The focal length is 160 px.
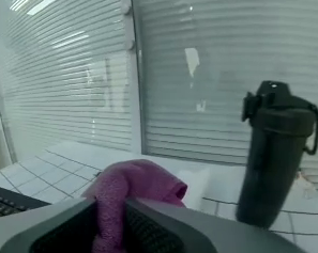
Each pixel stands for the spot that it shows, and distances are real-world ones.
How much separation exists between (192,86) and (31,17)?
2.608 feet

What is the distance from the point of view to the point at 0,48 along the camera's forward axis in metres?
0.65

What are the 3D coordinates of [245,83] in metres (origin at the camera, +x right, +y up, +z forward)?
(0.218, 0.102, 0.396)

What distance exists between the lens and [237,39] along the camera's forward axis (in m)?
0.37

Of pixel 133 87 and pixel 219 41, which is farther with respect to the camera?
pixel 133 87

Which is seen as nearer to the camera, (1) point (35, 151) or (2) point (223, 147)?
(2) point (223, 147)

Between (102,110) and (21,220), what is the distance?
1.699 ft

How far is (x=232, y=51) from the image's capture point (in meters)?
0.38

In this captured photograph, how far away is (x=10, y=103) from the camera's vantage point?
29.74 inches

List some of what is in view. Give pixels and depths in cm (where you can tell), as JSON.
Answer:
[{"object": "cloth", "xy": [118, 245], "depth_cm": 9.3}, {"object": "bottle", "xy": [277, 153]}]

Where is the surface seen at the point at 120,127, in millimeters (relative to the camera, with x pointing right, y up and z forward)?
(-129, -4, 538)

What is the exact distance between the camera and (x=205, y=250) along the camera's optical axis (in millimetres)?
56

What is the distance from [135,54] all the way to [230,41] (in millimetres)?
255

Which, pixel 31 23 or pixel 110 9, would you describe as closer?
pixel 110 9

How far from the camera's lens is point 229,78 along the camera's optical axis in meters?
0.41

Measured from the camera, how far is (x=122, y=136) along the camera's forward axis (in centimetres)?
54.5

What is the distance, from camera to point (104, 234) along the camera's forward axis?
0.09m

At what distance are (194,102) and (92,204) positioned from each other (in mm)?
403
